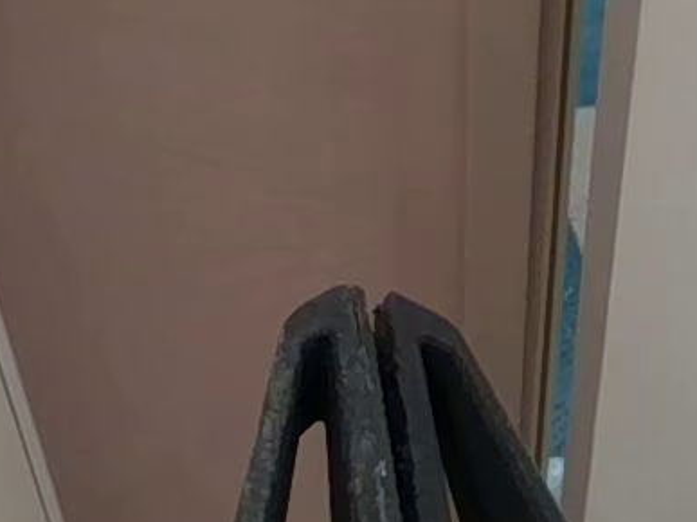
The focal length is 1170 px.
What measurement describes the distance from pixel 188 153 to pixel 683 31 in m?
0.262

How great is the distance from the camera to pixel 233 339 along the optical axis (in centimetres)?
70.6

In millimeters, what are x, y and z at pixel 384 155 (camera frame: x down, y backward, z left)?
(-56, -643, -18)

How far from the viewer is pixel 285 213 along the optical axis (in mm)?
658

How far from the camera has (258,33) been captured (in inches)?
23.50

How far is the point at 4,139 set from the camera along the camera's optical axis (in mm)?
615

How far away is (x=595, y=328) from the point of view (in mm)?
589

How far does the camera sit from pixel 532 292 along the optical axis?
62.9 centimetres

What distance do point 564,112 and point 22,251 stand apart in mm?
308

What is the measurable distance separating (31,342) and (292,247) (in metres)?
0.170

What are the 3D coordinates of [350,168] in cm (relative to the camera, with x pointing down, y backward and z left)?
(-4.9, -64.5, 0.0)

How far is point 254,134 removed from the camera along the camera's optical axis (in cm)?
62.8

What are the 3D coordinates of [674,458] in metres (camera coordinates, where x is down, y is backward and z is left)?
(0.108, -0.644, -0.177)

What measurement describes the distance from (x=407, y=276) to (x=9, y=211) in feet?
0.752

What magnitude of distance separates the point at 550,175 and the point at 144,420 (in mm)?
310

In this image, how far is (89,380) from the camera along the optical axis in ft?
2.342

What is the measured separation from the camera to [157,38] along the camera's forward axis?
0.593 metres

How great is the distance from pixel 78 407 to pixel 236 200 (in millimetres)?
183
